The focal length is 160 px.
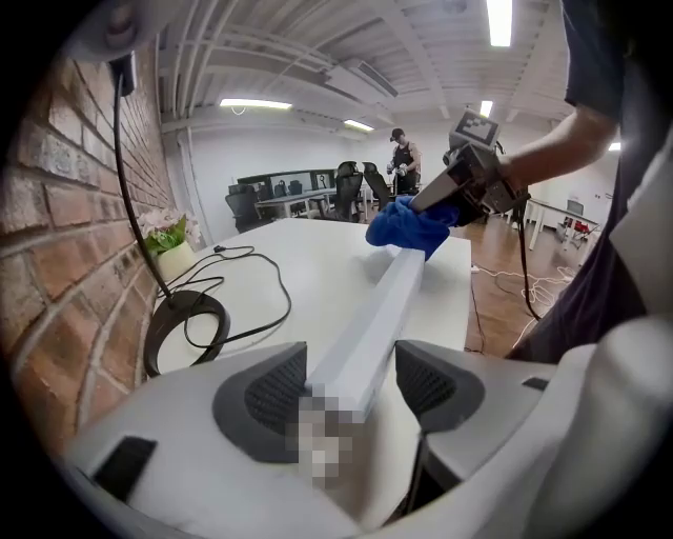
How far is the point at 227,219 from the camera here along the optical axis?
277.0cm

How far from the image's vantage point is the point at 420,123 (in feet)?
11.00

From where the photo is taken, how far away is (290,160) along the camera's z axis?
3434mm

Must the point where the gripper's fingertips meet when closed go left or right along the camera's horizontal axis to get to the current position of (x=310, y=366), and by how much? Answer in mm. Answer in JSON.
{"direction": "left", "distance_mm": 44}

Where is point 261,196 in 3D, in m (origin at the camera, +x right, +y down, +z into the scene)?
(-2.009, -1.527, 3.187)

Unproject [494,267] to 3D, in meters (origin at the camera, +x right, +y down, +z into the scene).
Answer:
(1.819, 0.059, 1.581)

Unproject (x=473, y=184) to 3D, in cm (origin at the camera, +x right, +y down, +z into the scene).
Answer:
(17.2, -10.9, 17.3)

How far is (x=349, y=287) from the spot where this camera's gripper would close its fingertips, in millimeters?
126

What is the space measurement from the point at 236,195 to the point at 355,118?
3.75 metres

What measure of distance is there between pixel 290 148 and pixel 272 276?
173.45 inches

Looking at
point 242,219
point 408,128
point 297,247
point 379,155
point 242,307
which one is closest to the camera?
point 242,307

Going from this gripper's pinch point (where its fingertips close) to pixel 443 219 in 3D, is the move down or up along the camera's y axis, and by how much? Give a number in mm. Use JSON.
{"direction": "up", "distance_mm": 117}

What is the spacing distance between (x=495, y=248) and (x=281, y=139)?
4.96 metres

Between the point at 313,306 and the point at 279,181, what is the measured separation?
13.503 ft

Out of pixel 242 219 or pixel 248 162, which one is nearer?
pixel 242 219

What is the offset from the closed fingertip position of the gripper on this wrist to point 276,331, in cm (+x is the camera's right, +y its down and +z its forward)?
(-9.5, 2.7, 5.9)

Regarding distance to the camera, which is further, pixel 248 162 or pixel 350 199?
pixel 248 162

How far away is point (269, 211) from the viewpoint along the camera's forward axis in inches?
109.93

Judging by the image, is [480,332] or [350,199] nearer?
[480,332]

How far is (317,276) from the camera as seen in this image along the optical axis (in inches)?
10.58

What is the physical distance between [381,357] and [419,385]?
0.93 inches

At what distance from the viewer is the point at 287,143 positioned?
3.22m

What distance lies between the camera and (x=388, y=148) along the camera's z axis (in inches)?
165.17

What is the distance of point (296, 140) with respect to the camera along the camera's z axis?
10.943ft

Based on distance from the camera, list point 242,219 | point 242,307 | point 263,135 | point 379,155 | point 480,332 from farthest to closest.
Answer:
point 379,155 → point 263,135 → point 242,219 → point 480,332 → point 242,307

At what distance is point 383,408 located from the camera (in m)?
0.09

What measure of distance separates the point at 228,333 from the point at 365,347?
0.615 feet
